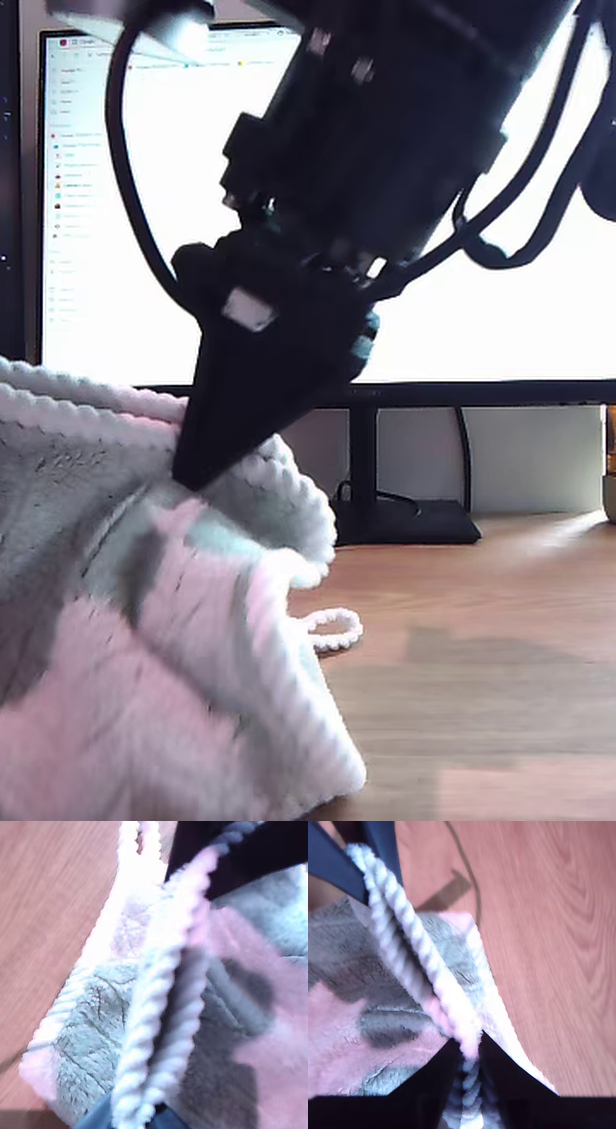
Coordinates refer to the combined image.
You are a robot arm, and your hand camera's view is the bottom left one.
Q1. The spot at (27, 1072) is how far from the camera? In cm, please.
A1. 20.8

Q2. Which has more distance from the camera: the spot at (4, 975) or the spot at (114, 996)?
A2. spot at (4, 975)

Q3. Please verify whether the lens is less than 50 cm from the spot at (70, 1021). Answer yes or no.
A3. Yes.

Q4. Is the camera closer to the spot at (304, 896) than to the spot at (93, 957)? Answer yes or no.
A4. Yes.

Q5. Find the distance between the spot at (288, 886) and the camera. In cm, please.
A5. 17.7

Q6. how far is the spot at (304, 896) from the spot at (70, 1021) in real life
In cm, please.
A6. 11.4

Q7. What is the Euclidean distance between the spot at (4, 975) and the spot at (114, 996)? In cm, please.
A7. 7.5

